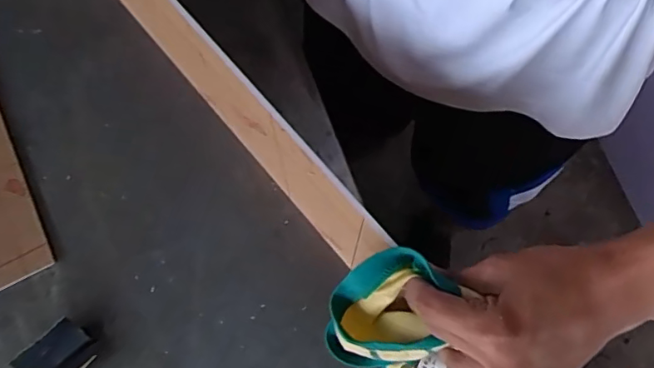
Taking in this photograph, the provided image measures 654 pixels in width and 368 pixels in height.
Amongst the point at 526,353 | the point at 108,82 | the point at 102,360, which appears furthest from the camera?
the point at 108,82

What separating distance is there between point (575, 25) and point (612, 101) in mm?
74

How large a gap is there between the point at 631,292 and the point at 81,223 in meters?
0.52

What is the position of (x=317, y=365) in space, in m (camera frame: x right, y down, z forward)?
(-0.009, 0.178, 0.524)

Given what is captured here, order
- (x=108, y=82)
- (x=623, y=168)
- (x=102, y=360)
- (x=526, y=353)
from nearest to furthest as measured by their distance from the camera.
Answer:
(x=526, y=353) → (x=102, y=360) → (x=108, y=82) → (x=623, y=168)

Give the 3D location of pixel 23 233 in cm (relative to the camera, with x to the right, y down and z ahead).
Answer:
(-31.9, 5.3, 57.5)

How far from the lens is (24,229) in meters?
0.58

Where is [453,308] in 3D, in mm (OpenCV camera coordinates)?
(69, 68, 292)

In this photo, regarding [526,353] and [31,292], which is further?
[31,292]

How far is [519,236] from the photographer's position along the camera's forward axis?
1.28 m

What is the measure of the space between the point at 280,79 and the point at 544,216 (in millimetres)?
922

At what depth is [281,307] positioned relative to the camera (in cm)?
54.4

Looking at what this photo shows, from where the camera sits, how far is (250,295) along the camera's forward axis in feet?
1.79

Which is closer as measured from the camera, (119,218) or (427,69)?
(427,69)

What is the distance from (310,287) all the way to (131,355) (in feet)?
0.63

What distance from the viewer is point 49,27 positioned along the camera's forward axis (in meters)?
0.65

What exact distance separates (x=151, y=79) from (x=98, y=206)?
0.16 meters

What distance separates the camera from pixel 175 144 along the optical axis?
601mm

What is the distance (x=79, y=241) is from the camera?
0.57 m

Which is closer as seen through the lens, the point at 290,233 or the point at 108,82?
the point at 290,233

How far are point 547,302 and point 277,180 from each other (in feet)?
1.11

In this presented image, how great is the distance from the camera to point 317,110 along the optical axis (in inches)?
23.67

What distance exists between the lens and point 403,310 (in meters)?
0.36
